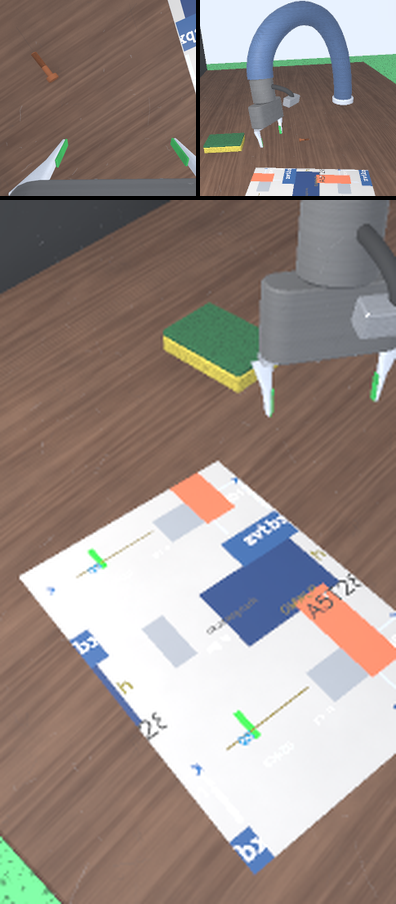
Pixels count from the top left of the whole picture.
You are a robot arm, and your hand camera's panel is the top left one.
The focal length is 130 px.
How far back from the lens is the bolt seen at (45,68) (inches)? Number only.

5.2

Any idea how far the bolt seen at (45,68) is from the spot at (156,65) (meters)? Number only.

0.115

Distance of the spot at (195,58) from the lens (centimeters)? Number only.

13.8

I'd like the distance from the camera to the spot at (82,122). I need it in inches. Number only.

5.9

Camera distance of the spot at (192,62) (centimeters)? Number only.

13.9

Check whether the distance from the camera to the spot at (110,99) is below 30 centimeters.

yep

